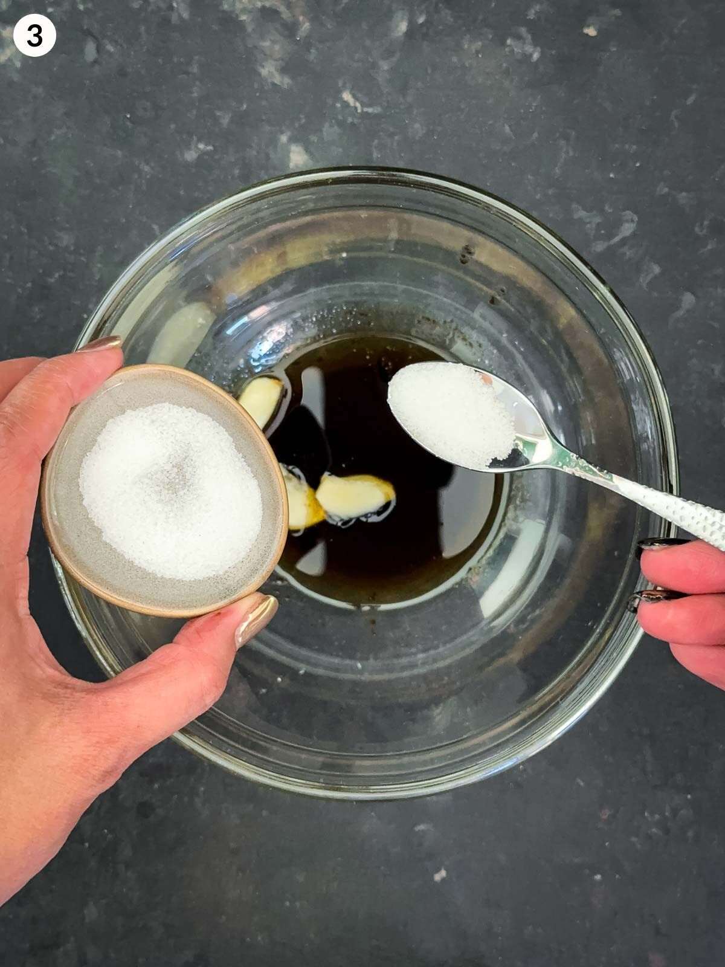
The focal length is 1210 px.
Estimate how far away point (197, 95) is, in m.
0.462
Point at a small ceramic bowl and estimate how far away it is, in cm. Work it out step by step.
Location: (110, 561)
Edge pixels: (116, 373), (193, 615)
Apparent span = √((193 − 116)² + (615 − 373)²) = 254 px
Real span ≈ 8.5 cm
Distance = focal length × real span / apparent span = 1210 × 8.5 / 254 = 40.5 cm
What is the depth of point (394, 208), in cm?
43.8
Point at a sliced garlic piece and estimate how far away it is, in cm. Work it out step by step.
Location: (353, 495)
Edge pixels: (317, 498), (394, 492)
Apparent span = √((394 − 317)² + (498 − 492)²) = 77 px
Real span ≈ 3.0 cm
Distance = focal length × real span / apparent span = 1210 × 3.0 / 77 = 47.1 cm
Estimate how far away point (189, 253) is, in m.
0.430
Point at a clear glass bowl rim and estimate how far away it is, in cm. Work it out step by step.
Location: (660, 412)
Edge pixels: (380, 170), (447, 789)
Apparent span = √((447 − 380)² + (789 − 170)²) = 623 px
Real span ≈ 21.4 cm
Distance = focal length × real span / apparent span = 1210 × 21.4 / 623 = 41.6 cm
